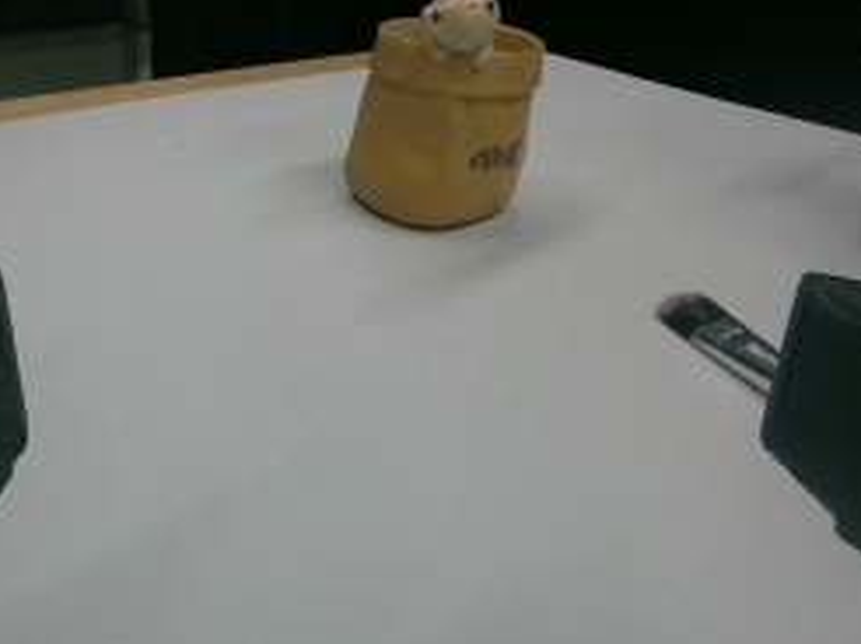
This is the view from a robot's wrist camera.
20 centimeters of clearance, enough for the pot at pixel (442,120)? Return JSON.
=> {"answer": true}
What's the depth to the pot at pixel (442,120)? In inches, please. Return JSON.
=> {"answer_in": 12.6}
